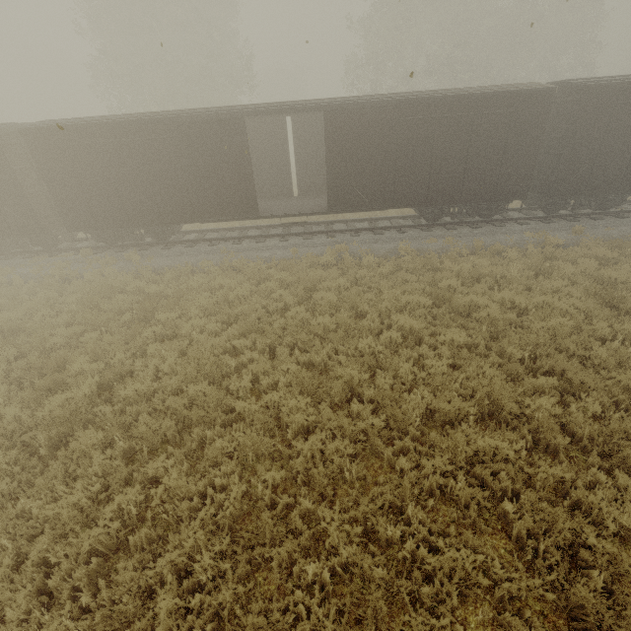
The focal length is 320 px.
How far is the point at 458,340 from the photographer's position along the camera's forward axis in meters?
7.19

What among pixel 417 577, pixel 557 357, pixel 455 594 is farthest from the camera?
pixel 557 357

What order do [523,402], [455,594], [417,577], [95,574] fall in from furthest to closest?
[523,402], [95,574], [417,577], [455,594]

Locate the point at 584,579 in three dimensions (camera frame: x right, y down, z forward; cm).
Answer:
(306, 300, 359)

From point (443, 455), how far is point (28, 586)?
5735mm

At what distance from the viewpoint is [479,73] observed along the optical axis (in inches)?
1053

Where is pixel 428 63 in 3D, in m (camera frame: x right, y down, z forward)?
(9.30, -20.76, 26.00)

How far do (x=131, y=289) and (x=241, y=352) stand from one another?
579 cm

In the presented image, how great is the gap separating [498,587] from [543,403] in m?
2.74

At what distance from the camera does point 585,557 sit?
3.88 m

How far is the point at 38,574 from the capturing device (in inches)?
154

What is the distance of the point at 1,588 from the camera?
3805 mm

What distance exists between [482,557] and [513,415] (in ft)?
9.70

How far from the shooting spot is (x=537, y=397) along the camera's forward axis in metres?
5.86

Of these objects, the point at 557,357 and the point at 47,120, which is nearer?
the point at 557,357

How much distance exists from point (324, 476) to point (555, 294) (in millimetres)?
8467

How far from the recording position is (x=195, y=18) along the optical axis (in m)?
25.6

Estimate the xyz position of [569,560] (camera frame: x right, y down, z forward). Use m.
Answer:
(3.23, 3.12, 4.02)

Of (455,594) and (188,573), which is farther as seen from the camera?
(188,573)

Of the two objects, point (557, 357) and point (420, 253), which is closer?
point (557, 357)

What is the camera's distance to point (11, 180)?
39.0ft

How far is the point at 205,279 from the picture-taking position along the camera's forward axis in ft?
37.5

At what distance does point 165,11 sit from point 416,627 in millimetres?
34862
